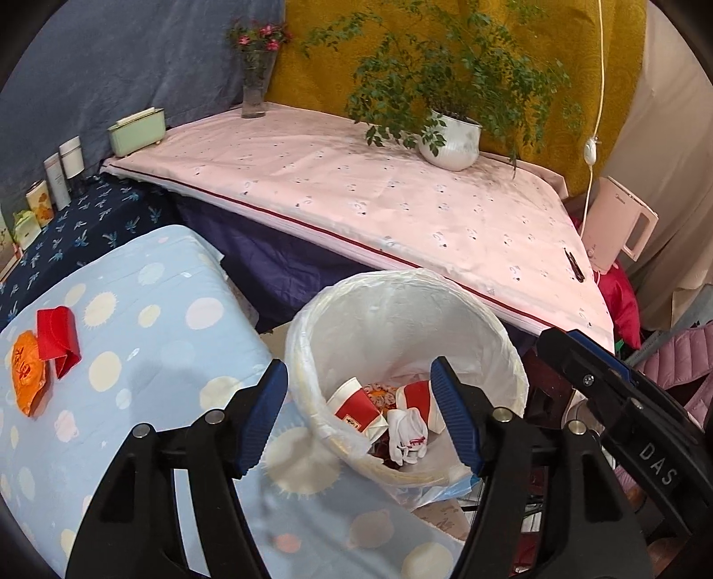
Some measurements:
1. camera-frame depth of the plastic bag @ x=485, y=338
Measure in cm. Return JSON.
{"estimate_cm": 31.6}
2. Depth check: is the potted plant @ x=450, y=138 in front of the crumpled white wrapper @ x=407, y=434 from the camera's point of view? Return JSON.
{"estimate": false}
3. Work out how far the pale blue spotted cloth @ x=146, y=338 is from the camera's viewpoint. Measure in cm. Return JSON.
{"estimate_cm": 24.0}
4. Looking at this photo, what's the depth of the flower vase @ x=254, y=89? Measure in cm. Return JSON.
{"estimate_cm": 78.2}
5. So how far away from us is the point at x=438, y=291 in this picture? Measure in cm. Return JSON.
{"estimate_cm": 34.4}
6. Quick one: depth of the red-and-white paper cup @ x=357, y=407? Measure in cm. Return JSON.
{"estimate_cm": 36.6}
